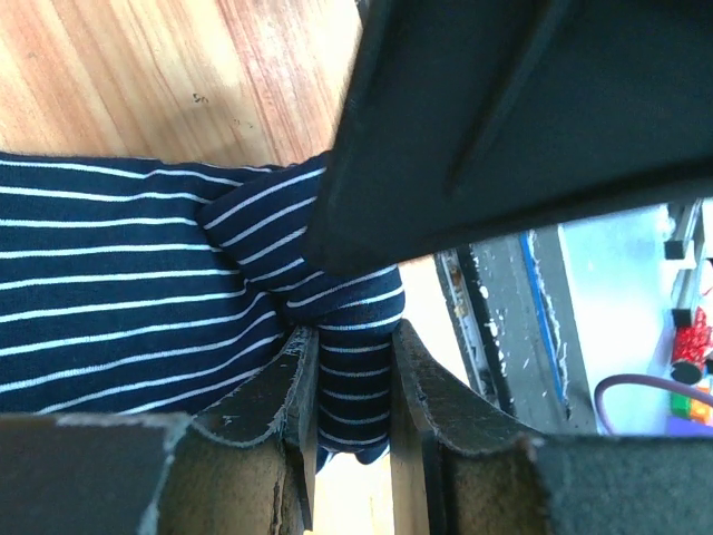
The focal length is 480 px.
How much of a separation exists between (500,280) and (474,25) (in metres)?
0.23

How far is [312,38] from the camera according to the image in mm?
173

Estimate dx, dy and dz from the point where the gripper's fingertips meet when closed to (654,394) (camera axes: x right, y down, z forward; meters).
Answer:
(0.378, 0.142, 0.452)

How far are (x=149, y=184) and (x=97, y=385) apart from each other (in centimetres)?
4.9

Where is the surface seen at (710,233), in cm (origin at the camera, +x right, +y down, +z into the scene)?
(64.6, -6.2, 86.7)

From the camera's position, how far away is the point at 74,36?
0.11 metres

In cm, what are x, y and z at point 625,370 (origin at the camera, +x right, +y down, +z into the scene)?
(27.6, 10.6, 48.9)

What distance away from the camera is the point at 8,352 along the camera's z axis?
97 mm

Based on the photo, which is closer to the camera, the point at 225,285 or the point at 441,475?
the point at 441,475

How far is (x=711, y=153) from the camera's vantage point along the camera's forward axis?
7.1 centimetres

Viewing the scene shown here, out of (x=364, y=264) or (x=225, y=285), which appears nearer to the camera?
(x=364, y=264)

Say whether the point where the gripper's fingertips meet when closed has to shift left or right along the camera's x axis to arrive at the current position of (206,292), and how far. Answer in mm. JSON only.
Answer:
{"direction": "left", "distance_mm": 40}

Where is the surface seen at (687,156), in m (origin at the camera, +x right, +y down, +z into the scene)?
(0.050, -0.017, 0.072)

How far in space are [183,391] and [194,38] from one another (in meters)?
0.10

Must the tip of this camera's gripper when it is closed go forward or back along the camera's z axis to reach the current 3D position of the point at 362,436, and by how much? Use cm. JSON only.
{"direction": "back", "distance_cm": 1.9}

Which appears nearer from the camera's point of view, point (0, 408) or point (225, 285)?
point (0, 408)

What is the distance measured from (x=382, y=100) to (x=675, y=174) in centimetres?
4.7

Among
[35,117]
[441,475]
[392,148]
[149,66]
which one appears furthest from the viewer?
[149,66]

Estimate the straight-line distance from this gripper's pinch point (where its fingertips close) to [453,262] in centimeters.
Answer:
13.6

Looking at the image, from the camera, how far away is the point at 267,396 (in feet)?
0.28

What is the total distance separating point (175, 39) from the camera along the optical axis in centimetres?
13.3

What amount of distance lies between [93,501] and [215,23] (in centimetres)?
14.4

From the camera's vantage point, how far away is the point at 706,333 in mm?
719

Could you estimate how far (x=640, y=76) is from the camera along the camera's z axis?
7.0 cm

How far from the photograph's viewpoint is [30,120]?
0.350ft

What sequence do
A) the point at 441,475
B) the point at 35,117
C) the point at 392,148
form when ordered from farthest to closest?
the point at 35,117 → the point at 392,148 → the point at 441,475

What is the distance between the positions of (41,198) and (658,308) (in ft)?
2.32
